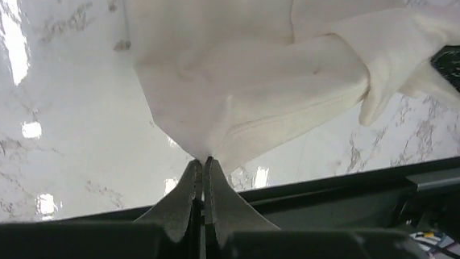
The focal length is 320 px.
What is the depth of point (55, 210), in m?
0.248
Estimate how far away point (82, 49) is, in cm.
20.2
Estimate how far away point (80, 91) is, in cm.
21.3
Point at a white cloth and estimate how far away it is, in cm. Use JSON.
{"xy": [221, 4], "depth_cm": 21.6}
